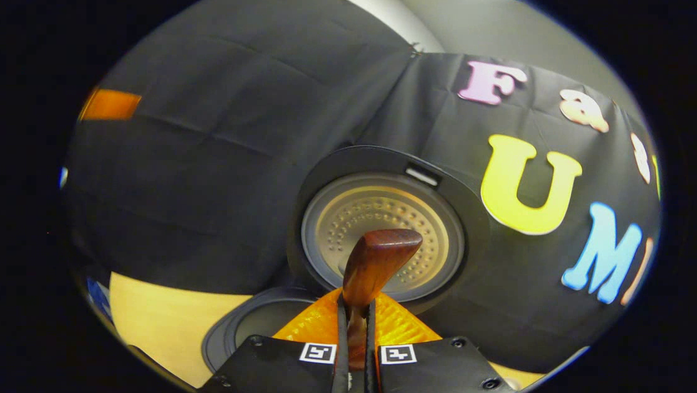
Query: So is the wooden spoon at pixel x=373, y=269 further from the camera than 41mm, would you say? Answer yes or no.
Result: yes
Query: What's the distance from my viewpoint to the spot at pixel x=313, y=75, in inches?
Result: 31.7in
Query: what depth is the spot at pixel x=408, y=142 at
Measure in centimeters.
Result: 84.3cm
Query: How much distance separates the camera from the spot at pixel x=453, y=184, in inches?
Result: 6.4in
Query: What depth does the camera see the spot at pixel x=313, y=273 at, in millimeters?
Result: 242mm
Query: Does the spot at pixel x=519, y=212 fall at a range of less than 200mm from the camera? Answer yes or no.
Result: no
